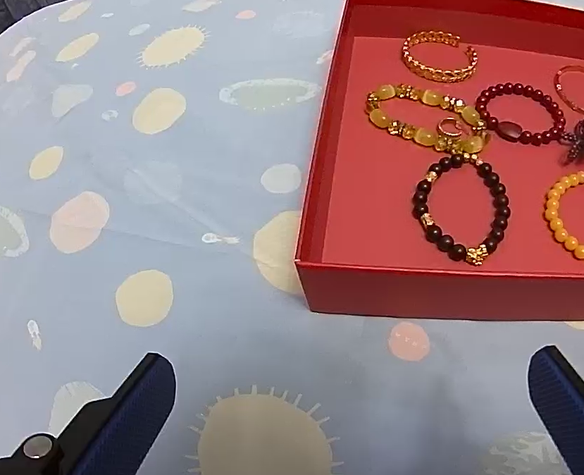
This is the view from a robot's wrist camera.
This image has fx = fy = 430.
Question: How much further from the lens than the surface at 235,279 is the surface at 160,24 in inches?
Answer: 7

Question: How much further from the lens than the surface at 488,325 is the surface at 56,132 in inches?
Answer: 5

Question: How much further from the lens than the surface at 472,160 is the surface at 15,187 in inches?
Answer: 2

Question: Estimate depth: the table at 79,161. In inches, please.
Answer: 11

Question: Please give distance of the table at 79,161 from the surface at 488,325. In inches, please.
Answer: 11

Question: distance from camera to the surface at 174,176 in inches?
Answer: 10

